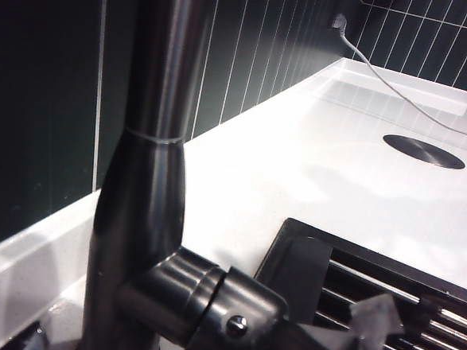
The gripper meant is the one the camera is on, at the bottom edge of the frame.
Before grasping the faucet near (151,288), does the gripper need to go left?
yes

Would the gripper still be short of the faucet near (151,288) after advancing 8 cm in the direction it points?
no

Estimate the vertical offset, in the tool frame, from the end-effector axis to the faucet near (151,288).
3.0 cm down

